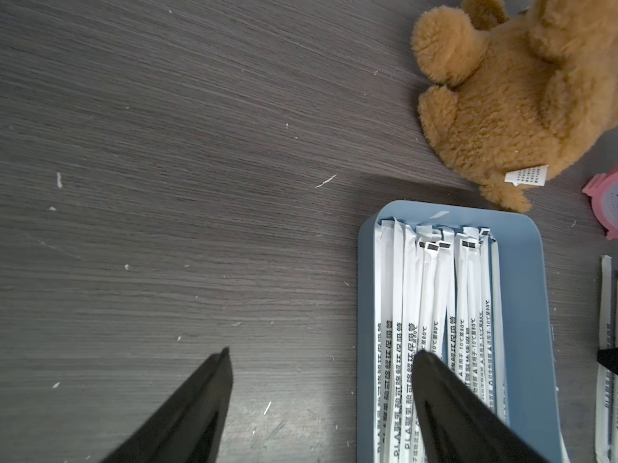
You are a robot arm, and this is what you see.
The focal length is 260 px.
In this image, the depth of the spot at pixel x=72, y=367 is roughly 16.8 cm.
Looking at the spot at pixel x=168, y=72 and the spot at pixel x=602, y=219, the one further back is the spot at pixel x=602, y=219.
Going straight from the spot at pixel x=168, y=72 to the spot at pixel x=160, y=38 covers 2.8 cm.
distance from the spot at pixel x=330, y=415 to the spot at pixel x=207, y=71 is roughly 28.0 cm
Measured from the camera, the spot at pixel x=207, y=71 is 21.3 cm away.
